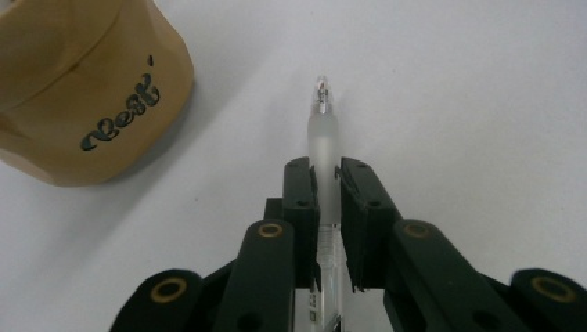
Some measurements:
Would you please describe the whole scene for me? A black two-jawed gripper reaches in from the bottom of the view, with a clear and whitish pen between its jaws. A tan container with dark lettering is at the upper left, and the surface below is plain and pale.
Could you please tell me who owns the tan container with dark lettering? I'm sorry, but I can't tell from the photo who owns the tan container.
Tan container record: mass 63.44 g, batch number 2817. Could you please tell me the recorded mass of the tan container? The recorded mass of the tan container is 63.44 g.
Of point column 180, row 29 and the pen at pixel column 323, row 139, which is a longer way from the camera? point column 180, row 29
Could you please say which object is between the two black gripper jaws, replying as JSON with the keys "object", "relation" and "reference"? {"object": "pen", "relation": "between", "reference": "black gripper jaws"}
